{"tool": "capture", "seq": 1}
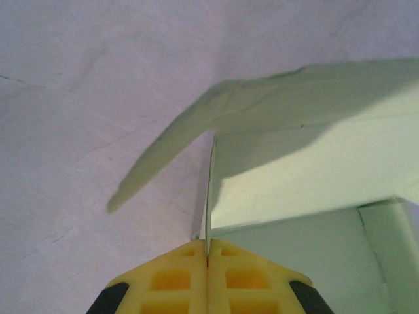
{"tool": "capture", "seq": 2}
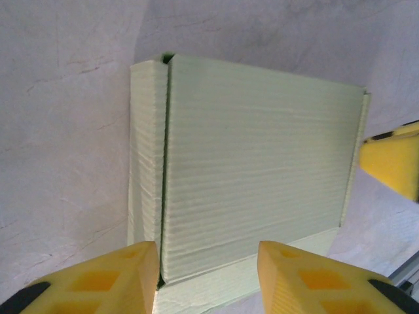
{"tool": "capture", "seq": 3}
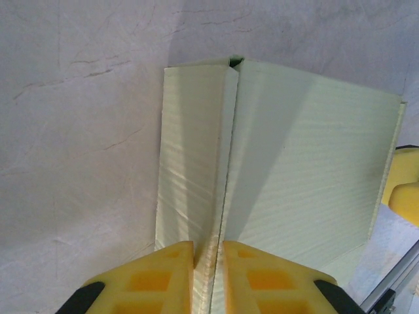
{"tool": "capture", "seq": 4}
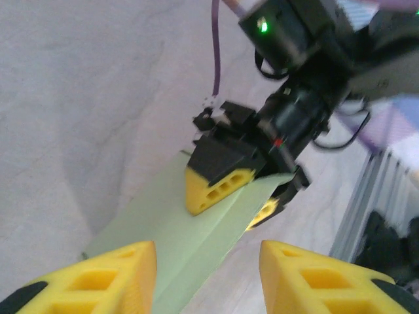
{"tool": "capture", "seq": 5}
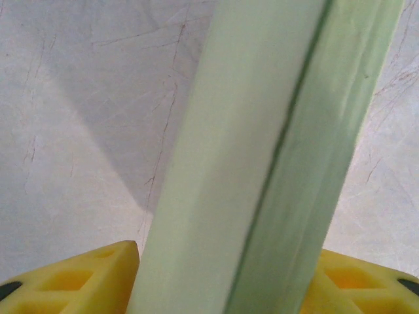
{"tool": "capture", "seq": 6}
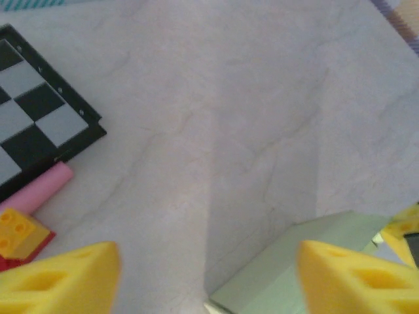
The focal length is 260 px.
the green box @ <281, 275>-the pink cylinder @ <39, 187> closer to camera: green box
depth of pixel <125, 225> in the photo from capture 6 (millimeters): 298
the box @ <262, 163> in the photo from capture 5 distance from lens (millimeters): 52
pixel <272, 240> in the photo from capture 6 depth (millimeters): 325
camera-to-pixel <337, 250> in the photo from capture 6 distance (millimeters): 80
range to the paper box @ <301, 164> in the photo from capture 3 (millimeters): 109
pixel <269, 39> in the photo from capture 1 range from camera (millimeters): 221
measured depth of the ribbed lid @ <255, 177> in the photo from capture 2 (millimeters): 134
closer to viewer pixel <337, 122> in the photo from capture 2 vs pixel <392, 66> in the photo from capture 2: pixel <337, 122> in the photo from capture 2
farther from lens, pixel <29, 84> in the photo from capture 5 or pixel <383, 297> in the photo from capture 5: pixel <29, 84> in the photo from capture 5
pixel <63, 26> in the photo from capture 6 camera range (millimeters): 391
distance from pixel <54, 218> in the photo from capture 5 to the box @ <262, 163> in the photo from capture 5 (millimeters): 167
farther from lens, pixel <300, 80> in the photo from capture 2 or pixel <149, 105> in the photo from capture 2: pixel <300, 80> in the photo from capture 2
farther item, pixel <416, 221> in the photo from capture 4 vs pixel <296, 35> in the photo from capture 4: pixel <416, 221> in the photo from capture 4
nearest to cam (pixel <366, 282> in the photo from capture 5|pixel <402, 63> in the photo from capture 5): pixel <366, 282> in the photo from capture 5
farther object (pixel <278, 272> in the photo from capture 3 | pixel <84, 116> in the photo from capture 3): pixel <84, 116> in the photo from capture 3
